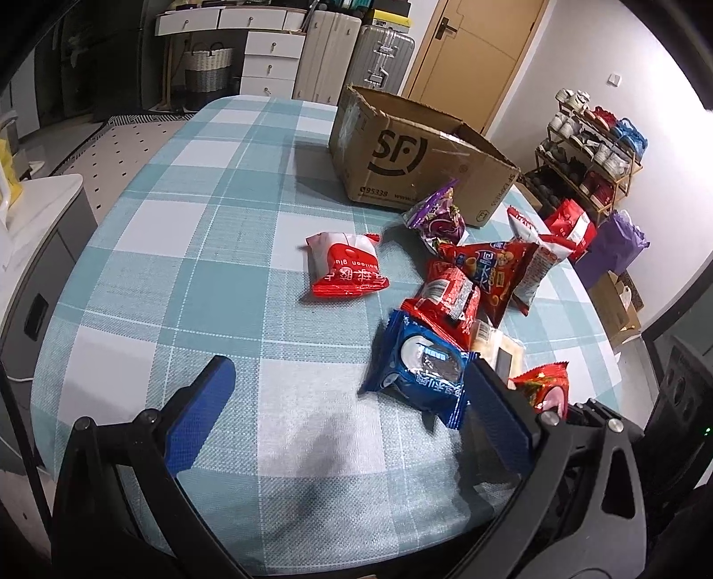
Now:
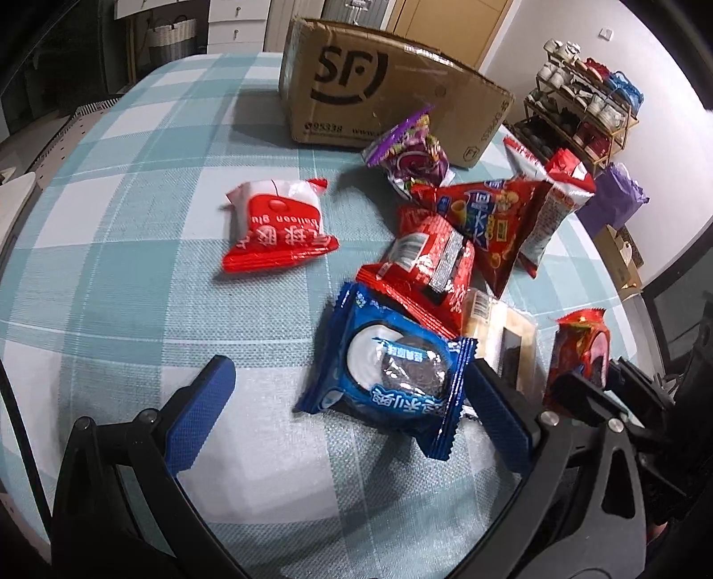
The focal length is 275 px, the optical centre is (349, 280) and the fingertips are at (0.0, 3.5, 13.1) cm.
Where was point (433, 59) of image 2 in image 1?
[460, 143]
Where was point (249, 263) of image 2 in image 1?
[330, 291]
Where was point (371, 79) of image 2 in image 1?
[413, 158]
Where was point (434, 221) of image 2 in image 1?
[453, 271]
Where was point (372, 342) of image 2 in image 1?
[415, 345]
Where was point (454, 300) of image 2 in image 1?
[465, 325]
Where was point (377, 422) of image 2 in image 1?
[412, 404]
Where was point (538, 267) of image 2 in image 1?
[530, 307]
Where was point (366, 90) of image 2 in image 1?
[409, 166]
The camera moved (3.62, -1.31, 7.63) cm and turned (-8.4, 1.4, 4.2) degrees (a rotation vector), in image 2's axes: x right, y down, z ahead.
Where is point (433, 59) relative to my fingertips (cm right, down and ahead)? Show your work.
In image 1: (460, 143)
Lens distortion: too large to triangulate
Depth ≈ 17.3 cm
Right of the camera ≈ 7.4 cm
Down from the camera ≈ -19.3 cm
From the fingertips = (right, down, depth) - fingertips = (7.4, -19.3, 17.3) - (0.0, 3.5, 13.1) = (7.4, -22.8, 4.2) cm
Would closing now pinch that exact spot? no
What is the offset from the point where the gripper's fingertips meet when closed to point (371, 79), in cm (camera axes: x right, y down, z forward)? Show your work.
In image 1: (413, 158)
Lens distortion: too large to triangulate
Depth ≈ 19.0 cm
Right of the camera ≈ 1.9 cm
Down from the camera ≈ -17.3 cm
From the fingertips = (right, down, depth) - fingertips = (1.9, -17.3, 19.0) - (0.0, 3.5, 13.1) = (1.9, -20.8, 5.9) cm
Would closing now pinch that exact spot? no
